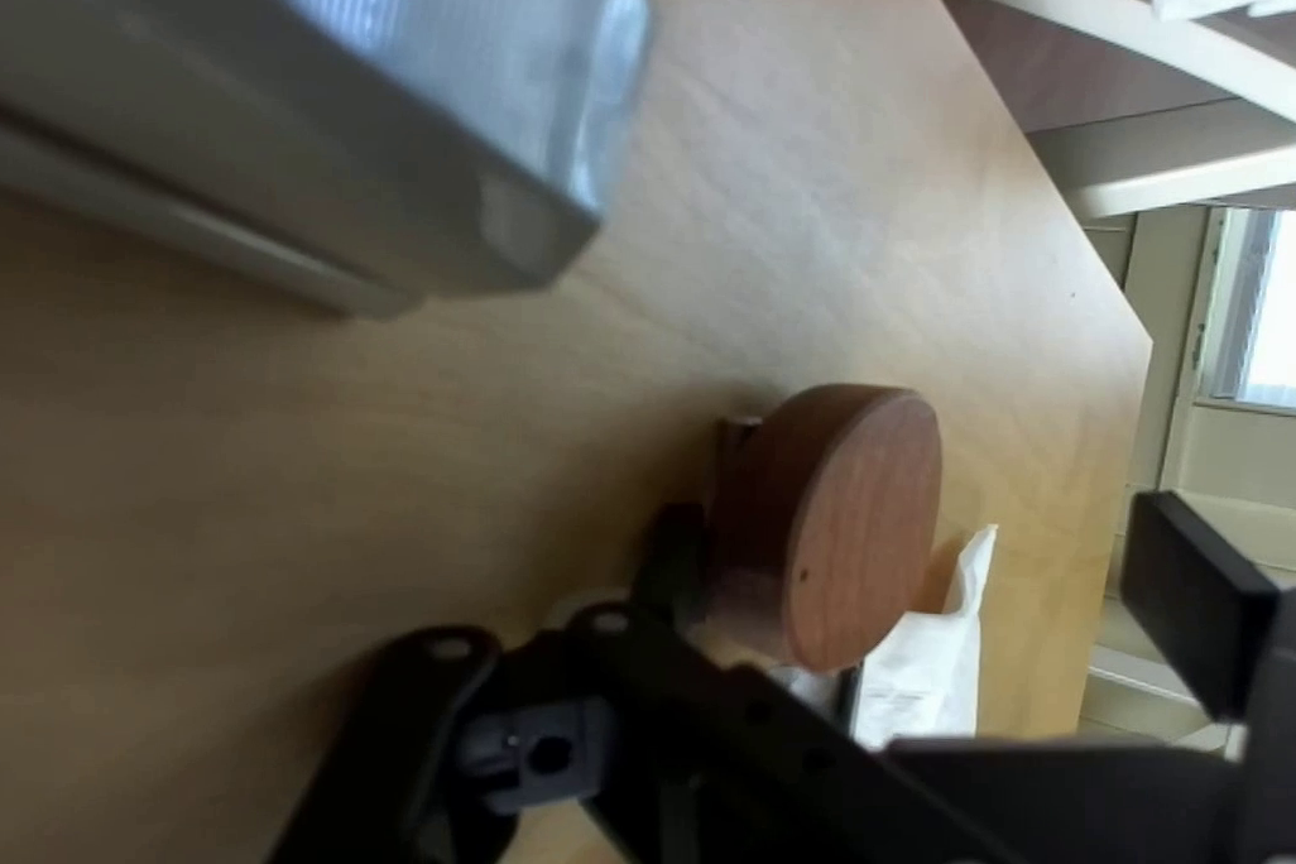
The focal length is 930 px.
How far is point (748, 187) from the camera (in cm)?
16.7
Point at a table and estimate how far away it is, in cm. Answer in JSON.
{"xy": [249, 489], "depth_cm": 9.8}
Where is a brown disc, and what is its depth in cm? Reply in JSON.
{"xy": [863, 534], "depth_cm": 16.4}
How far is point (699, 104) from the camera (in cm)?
15.0
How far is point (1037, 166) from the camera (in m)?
0.31
